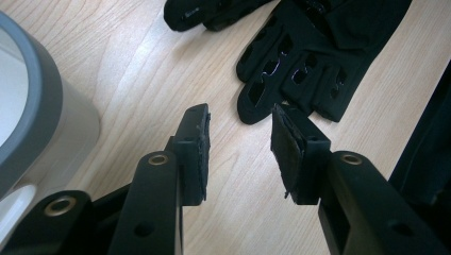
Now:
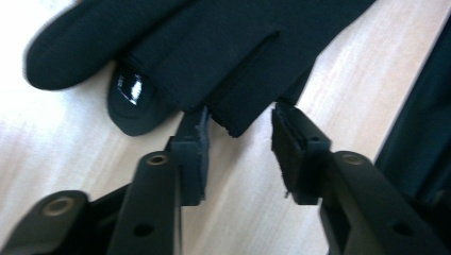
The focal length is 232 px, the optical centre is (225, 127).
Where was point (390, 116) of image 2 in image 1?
[401, 146]
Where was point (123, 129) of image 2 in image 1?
[240, 116]
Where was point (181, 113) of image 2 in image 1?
[269, 116]
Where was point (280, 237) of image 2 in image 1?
hidden
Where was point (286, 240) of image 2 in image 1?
hidden
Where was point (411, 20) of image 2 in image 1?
[411, 88]
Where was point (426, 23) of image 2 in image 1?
[421, 91]
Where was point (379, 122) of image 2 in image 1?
[393, 149]
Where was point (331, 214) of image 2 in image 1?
on the gripper
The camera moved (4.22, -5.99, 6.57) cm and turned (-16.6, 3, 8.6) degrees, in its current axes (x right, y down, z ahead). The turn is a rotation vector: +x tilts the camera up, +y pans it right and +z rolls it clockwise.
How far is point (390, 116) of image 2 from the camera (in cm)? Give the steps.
Same point in image 1: (401, 146)
Lens distortion: small
Corrected for the turn = (401, 146) rotated by (16.6, -3, -8.6) degrees = (384, 53)
Shift in y = 53 - 116 = -63 px
Pixels from centre = 53 - 127 = -74 px
Depth = (focal length * move down - pixels from centre * move ahead) / shift = (232 * (-5.99) - (-74) * 6.57) / (-63) = (-1389.68 - (-486.18)) / (-63) = -903.5 / (-63) = 14.3 cm
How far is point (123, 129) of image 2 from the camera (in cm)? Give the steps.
Same point in image 1: (240, 116)
Lens distortion: small
Corrected for the turn = (240, 116) rotated by (16.6, -3, -8.6) degrees = (221, 45)
Shift in x = 221 - 123 = 98 px
Pixels from centre = 221 - 225 = -4 px
Depth = (focal length * move right - pixels from centre * move ahead) / shift = (232 * 4.22 - (-4) * 6.57) / 98 = (979.04 - (-26.28)) / 98 = 1005.32 / 98 = 10.3 cm
